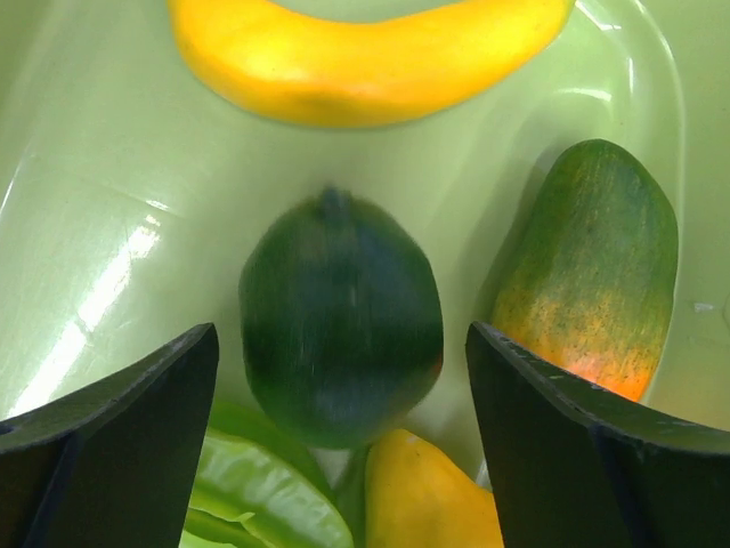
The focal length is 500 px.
deeper of the blurred dark green fruit and the green tub: The green tub.
the yellow banana camera distance: 157 mm.
range the green tub at pixel [6, 206] to the blurred dark green fruit at pixel [340, 308]: 120 mm.
width across the blurred dark green fruit: 63 mm.
